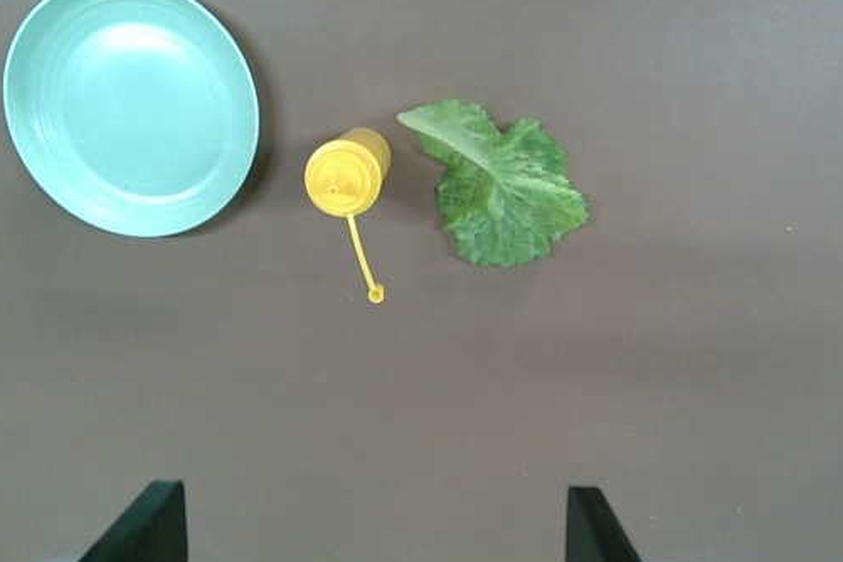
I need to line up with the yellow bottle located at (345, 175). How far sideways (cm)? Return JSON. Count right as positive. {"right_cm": -3.4}
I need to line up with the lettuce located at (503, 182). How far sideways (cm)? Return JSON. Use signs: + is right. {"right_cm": 7.8}
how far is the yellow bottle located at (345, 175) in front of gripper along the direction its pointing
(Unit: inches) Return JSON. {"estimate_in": 9.4}
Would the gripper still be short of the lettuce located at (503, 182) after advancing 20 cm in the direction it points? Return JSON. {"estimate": true}
